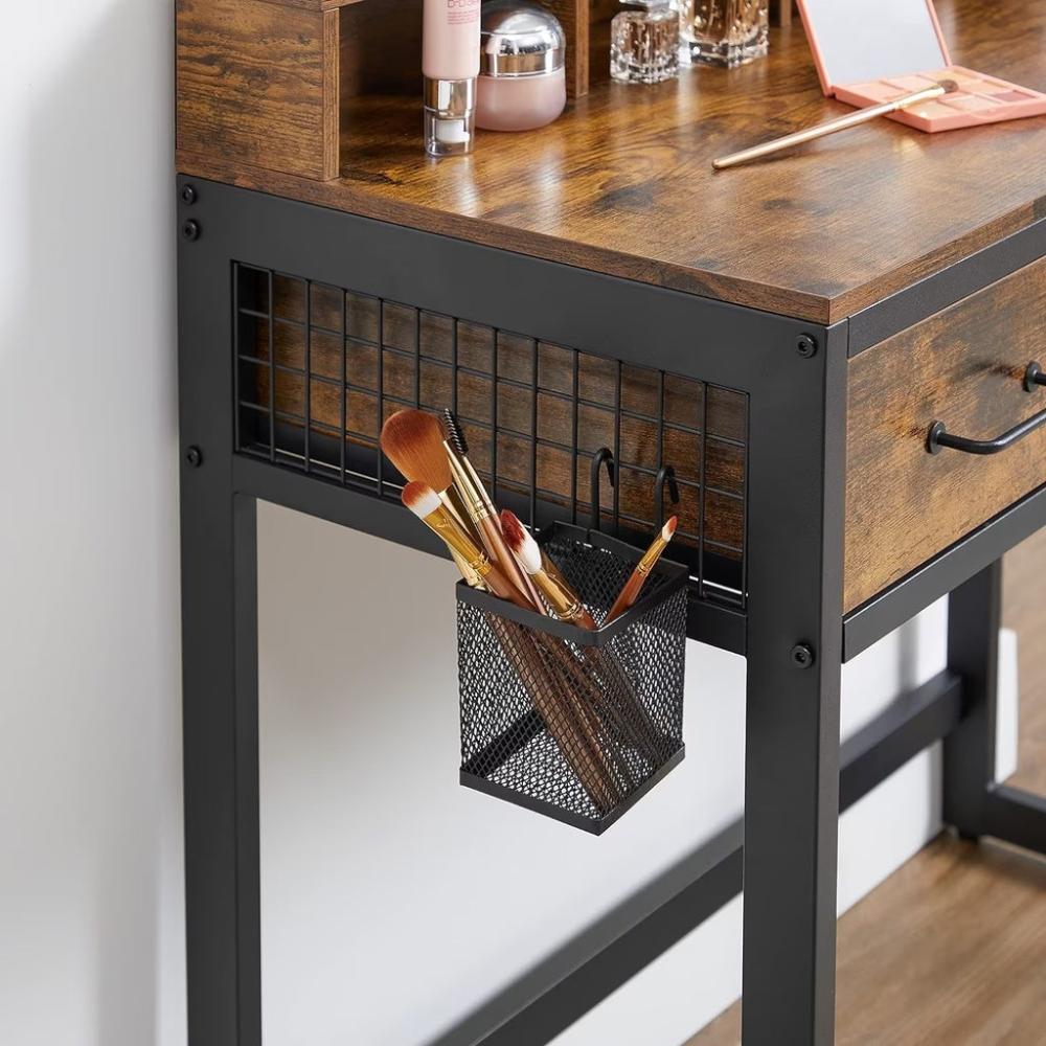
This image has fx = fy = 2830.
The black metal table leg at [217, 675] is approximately 4 cm in width.
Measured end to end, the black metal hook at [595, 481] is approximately 4 cm.
